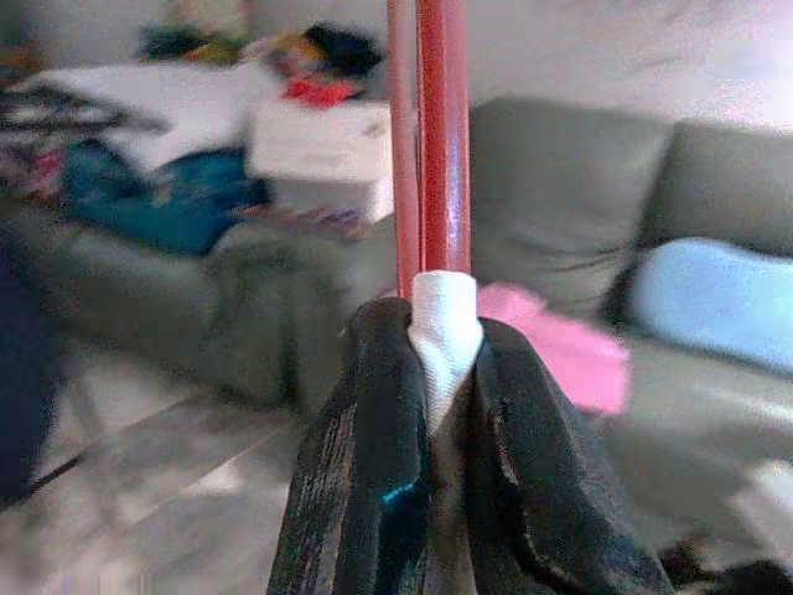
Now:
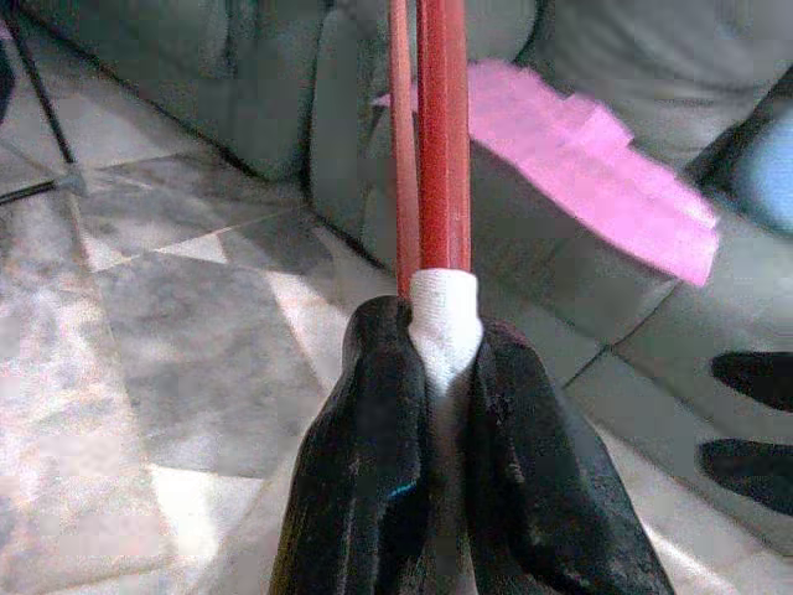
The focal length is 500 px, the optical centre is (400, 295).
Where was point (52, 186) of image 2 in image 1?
[83, 457]
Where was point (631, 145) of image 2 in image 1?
[546, 309]
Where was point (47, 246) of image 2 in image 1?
[86, 512]
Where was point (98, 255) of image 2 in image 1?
[130, 510]
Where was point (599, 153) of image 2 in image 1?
[522, 322]
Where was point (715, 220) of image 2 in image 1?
[625, 351]
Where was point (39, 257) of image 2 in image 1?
[80, 525]
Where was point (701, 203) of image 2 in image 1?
[611, 340]
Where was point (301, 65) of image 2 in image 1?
[279, 312]
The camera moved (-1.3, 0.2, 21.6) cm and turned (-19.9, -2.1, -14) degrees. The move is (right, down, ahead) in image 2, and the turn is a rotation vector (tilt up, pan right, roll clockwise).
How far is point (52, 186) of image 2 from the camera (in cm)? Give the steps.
Match in image 1: (83, 457)
Lens distortion: small
Without the rotation = (83, 457) rotated by (19.9, 2.1, 14) degrees = (107, 204)
Disparity in x = 107 − 52 = 55 px
Pixels from centre = 107 − 400 = -293 px
Depth = (focal length × move right − pixels from centre × move ahead) / disparity = (500 × (-1.3) − (-293) × 21.6) / 55 = (-650 − (-6328.8)) / 55 = 5678.8 / 55 = 103.3 cm
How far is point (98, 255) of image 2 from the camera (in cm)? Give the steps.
Match in image 1: (130, 510)
Lens distortion: small
Without the rotation = (130, 510) rotated by (19.9, 2.1, 14) degrees = (148, 262)
Disparity in x = 148 − 98 = 50 px
Pixels from centre = 148 − 400 = -252 px
Depth = (focal length × move right − pixels from centre × move ahead) / disparity = (500 × (-1.3) − (-252) × 21.6) / 50 = (-650 − (-5443.2)) / 50 = 4793.2 / 50 = 95.9 cm
